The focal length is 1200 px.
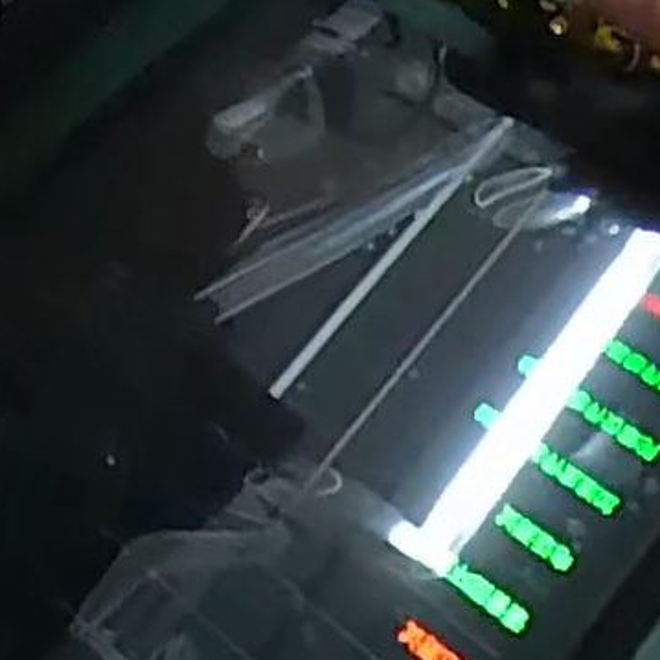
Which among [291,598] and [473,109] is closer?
[291,598]

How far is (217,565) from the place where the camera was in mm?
219

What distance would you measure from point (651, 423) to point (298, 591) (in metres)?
0.073

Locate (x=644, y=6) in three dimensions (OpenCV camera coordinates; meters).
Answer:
(0.063, -0.064, 0.233)

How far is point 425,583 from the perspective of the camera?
8.47 inches

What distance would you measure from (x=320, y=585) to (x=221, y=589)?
0.69 inches

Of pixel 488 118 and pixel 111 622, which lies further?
pixel 488 118

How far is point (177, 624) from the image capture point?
21.4 centimetres

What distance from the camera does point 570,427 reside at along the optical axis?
227mm

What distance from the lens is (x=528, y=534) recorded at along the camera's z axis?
21.8 cm

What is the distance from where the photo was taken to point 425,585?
0.705ft

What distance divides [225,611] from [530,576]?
0.177ft

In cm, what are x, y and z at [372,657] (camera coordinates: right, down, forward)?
(0.7, 5.6, 20.9)

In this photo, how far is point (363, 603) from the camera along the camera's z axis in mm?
214

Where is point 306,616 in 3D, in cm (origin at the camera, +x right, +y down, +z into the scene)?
(-0.4, 5.0, 21.3)

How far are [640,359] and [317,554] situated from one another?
0.240 ft

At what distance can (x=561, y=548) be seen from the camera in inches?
8.50

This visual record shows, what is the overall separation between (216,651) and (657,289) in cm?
11.1

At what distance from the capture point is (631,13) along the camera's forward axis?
0.235 m

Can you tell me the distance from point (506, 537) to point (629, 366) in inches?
1.69
